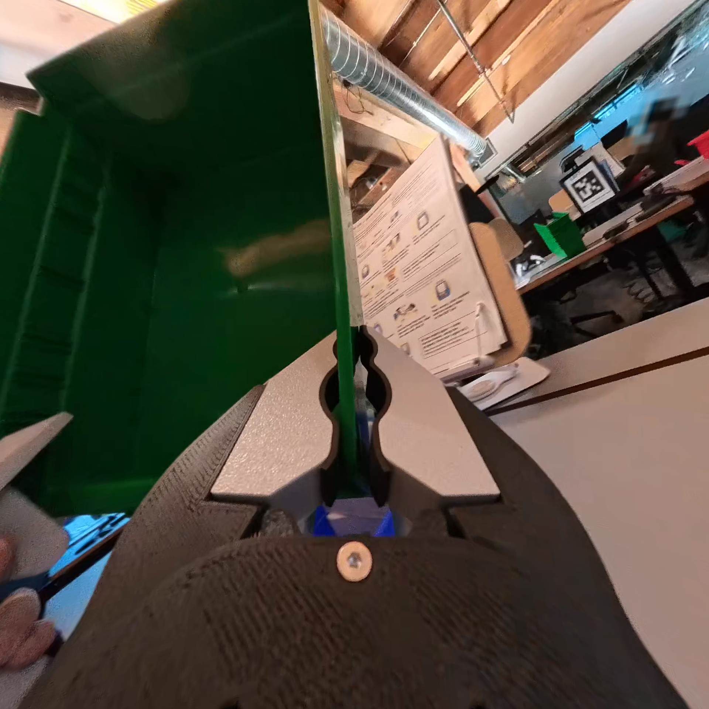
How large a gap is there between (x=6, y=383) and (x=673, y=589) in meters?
0.406

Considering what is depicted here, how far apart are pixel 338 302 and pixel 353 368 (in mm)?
25

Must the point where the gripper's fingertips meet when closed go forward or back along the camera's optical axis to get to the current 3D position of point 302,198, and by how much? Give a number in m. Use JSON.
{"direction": "forward", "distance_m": 0.085}

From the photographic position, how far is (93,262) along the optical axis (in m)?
0.217

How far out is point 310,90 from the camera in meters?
0.217

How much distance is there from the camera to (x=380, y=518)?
32.3cm

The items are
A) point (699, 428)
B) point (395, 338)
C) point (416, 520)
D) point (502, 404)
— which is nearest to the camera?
point (416, 520)

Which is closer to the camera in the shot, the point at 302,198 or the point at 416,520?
the point at 416,520

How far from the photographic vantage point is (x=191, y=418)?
21.5cm

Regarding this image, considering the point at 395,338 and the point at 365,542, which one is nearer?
the point at 365,542

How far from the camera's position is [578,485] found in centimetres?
28.2

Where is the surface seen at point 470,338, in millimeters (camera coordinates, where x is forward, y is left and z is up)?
(471, -184, 26)

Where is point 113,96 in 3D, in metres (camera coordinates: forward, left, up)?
(0.215, 0.174, 0.186)

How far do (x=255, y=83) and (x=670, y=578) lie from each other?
427 millimetres

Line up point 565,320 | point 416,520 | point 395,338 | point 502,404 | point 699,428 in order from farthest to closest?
point 565,320
point 395,338
point 502,404
point 699,428
point 416,520

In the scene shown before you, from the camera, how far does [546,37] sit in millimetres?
4474

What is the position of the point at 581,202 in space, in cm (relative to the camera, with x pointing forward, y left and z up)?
(205.2, -156.6, 105.1)

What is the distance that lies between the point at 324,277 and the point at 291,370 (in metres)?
0.132

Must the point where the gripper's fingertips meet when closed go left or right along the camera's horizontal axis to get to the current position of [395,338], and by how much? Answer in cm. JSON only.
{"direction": "right", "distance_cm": 8.3}

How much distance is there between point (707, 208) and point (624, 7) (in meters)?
6.605

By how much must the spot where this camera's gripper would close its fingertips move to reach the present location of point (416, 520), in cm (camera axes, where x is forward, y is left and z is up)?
(-9.4, -1.2, -4.7)

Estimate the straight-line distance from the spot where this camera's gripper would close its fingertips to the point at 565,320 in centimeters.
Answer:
216.2

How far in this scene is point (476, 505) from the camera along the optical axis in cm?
6.2

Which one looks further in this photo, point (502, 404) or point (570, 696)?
point (502, 404)

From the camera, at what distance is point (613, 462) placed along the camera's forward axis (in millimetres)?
281

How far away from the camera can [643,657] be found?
0.043 metres

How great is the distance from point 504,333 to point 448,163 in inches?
13.16
